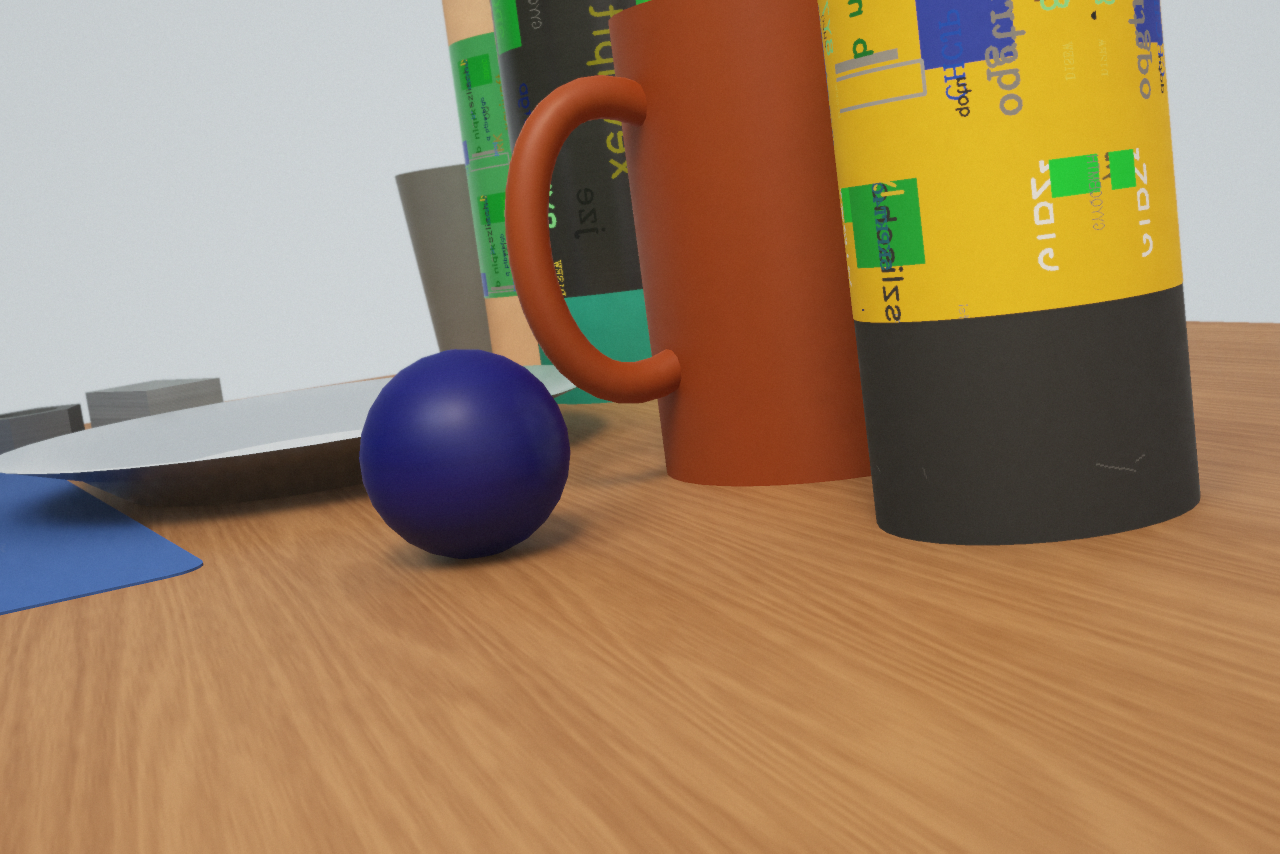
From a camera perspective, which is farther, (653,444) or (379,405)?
(653,444)

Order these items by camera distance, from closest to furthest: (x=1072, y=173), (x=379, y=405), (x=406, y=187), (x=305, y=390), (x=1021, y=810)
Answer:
1. (x=1021, y=810)
2. (x=1072, y=173)
3. (x=379, y=405)
4. (x=305, y=390)
5. (x=406, y=187)

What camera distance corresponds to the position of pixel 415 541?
29.9cm

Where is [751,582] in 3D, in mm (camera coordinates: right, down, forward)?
(19, 27, 258)

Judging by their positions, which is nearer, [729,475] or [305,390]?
[729,475]

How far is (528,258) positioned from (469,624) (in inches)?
4.37

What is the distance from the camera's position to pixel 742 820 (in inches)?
6.21

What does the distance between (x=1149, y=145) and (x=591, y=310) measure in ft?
1.025

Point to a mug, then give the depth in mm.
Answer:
[713,241], 342 mm

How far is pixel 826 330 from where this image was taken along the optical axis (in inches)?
13.26

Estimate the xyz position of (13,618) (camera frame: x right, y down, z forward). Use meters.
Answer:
(-0.129, 0.039, 0.310)

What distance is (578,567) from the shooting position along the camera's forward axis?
0.944 ft

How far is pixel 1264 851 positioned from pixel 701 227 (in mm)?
228

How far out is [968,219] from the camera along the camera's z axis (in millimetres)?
254

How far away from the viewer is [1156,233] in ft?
0.848

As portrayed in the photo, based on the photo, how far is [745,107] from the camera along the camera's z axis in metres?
0.333

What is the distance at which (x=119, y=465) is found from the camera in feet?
1.586

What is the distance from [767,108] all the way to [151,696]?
18.1cm
